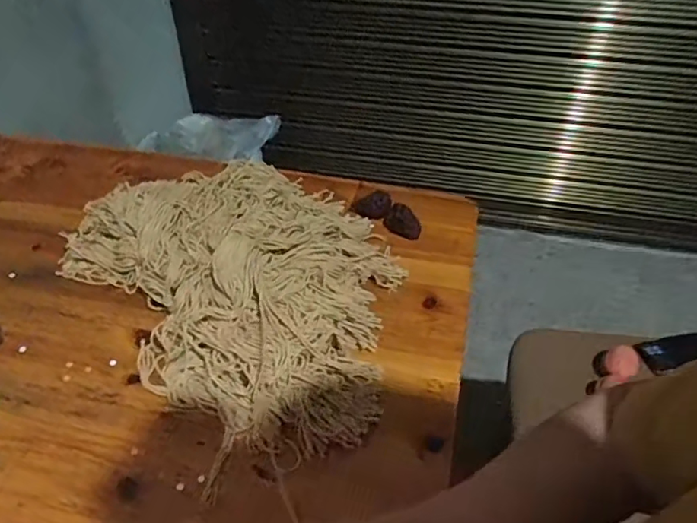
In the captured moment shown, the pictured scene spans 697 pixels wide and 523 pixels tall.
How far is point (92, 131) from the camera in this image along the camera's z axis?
1388mm

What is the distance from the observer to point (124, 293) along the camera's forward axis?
51.6 centimetres

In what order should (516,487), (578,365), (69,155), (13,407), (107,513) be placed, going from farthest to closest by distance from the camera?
(578,365), (69,155), (13,407), (107,513), (516,487)

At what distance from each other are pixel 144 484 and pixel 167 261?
19.3 centimetres

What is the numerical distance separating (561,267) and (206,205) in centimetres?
113.8

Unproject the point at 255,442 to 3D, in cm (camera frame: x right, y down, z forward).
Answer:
(-7.0, 13.5, 39.5)

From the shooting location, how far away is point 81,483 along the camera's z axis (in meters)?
0.377

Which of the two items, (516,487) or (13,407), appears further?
(13,407)

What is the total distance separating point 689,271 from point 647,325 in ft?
0.640

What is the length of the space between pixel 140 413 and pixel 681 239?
146.5 centimetres

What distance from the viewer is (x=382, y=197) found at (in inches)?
23.57

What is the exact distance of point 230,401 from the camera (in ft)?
1.320

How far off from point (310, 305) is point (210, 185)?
22.5cm

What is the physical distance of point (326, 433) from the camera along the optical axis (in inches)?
15.55

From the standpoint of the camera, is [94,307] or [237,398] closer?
[237,398]

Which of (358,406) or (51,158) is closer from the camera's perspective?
(358,406)

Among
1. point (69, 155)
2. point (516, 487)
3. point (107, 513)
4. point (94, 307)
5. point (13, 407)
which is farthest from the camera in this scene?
point (69, 155)

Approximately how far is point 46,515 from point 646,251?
149.0 cm

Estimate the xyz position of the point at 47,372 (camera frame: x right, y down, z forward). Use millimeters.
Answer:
(-255, 94, 447)

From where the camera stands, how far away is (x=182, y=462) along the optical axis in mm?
391

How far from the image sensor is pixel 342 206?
60.7cm

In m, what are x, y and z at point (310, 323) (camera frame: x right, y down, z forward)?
(-0.030, 0.050, 0.426)

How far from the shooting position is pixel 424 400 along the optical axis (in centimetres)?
42.9
